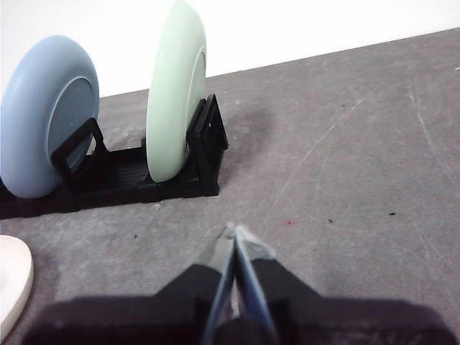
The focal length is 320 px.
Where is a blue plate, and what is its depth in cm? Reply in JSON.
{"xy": [52, 93], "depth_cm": 33.7}
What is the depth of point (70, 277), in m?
0.313
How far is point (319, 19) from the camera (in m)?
0.687
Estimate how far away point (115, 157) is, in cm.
48.0
